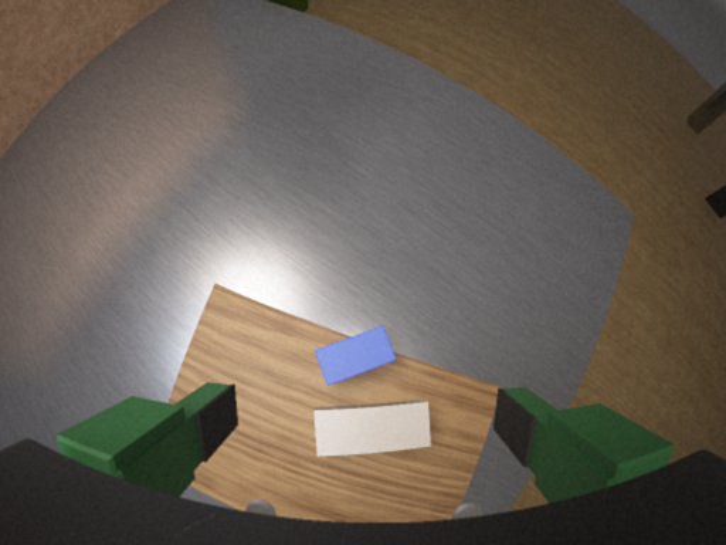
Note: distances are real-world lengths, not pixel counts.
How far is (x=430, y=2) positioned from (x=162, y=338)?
7.093ft

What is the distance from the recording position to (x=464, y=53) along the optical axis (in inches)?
55.52

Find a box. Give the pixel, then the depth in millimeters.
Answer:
(355, 355), 281 millimeters

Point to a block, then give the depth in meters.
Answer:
(372, 427), 0.266 meters

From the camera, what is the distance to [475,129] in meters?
0.399

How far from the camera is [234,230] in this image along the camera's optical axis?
336 mm

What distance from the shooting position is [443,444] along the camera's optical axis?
29.0cm

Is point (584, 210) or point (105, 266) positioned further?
point (584, 210)

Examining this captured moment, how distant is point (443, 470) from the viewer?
283 mm

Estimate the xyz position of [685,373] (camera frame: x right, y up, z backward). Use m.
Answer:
(1.494, -0.470, -1.030)

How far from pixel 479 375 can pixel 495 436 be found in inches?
2.61

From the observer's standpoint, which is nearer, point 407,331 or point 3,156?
point 407,331

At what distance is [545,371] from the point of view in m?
0.318

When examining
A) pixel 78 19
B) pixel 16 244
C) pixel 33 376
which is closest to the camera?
pixel 33 376

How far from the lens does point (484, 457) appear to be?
28.9cm

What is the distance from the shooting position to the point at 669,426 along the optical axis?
0.958m

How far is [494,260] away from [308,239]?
197 mm

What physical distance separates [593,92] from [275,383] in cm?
213.8

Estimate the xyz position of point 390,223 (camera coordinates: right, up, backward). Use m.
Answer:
(0.029, 0.051, -0.351)
